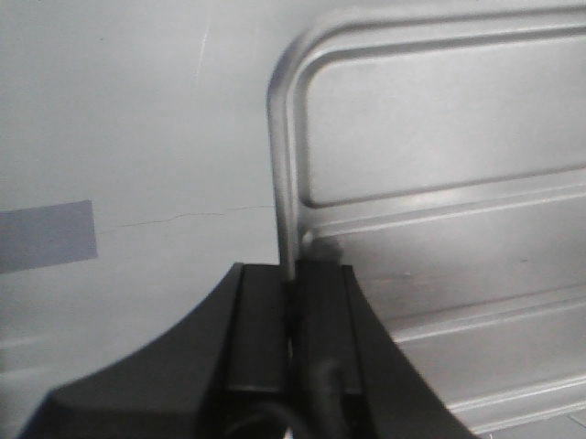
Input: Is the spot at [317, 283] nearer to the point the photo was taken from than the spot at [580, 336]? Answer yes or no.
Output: yes
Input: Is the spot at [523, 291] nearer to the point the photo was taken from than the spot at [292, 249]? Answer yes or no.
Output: no
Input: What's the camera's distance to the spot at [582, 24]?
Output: 12.3 cm
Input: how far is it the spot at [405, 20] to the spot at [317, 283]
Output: 6.9 cm
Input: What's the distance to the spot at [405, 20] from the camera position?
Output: 11.3 cm
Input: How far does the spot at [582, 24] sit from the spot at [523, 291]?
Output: 8.3 cm
